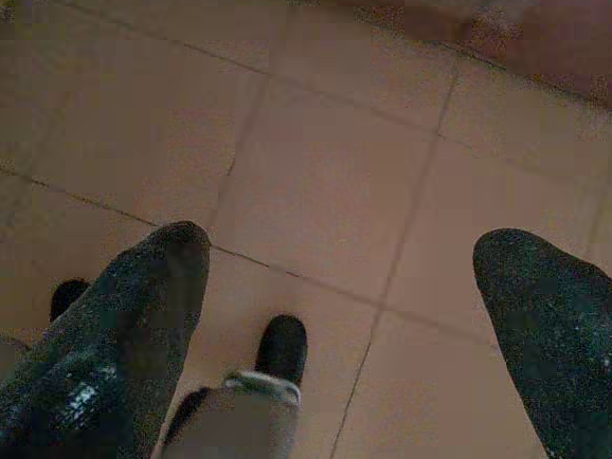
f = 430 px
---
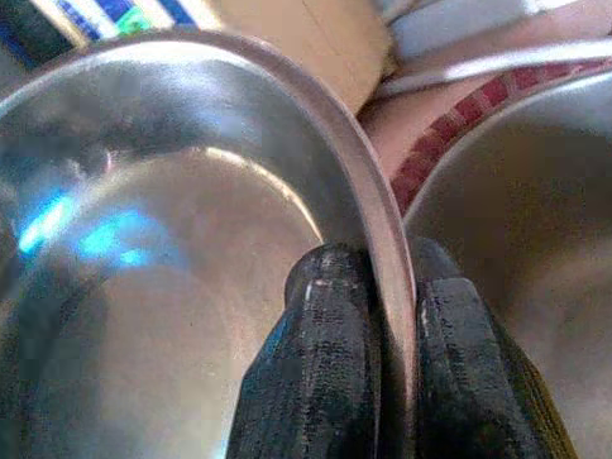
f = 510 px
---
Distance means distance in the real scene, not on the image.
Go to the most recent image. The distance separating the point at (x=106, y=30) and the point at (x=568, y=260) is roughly 34.1 cm.
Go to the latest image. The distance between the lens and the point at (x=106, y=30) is 33.3 cm.
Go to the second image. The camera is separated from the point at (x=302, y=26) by 32.5 cm.
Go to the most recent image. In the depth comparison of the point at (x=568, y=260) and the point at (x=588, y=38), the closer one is the point at (x=588, y=38).
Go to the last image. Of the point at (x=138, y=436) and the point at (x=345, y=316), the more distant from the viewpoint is the point at (x=138, y=436).
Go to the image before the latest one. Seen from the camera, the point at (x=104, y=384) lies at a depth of 5.8 cm.
